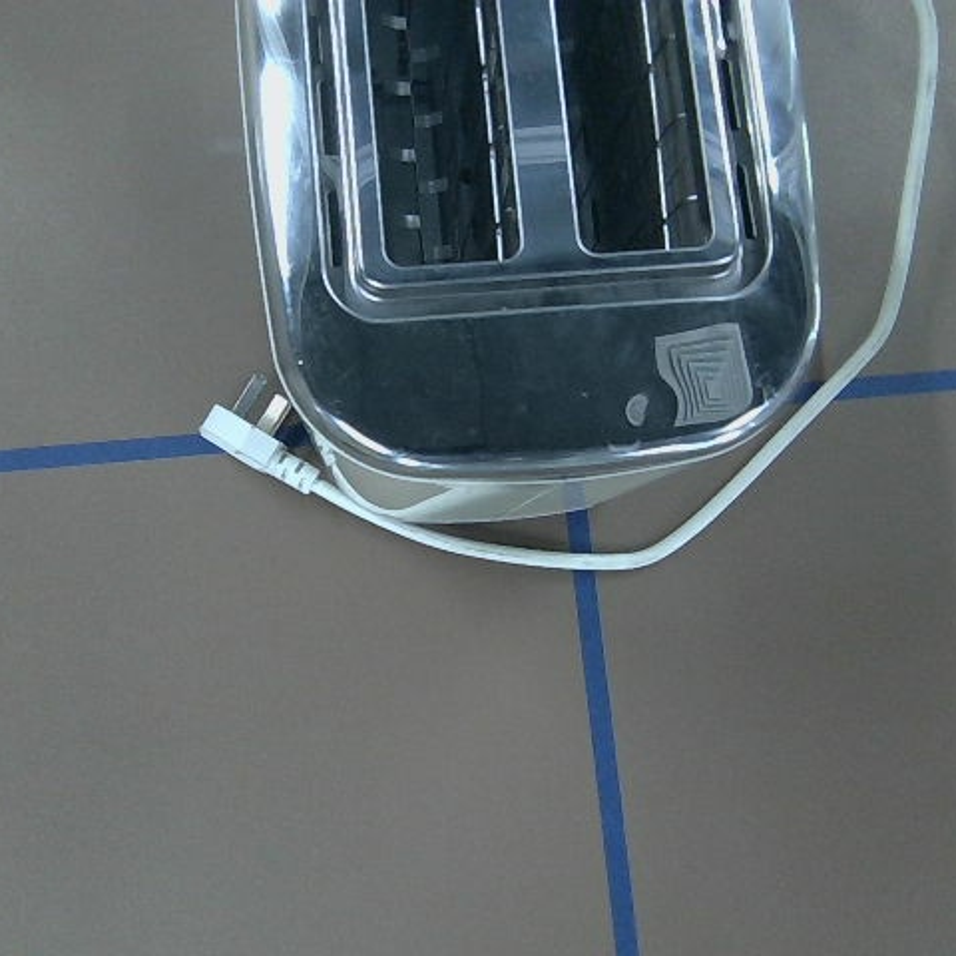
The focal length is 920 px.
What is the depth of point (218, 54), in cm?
45.0
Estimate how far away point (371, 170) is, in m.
0.253
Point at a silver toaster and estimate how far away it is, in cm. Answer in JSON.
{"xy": [526, 239], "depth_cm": 25.0}
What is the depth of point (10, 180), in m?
0.440
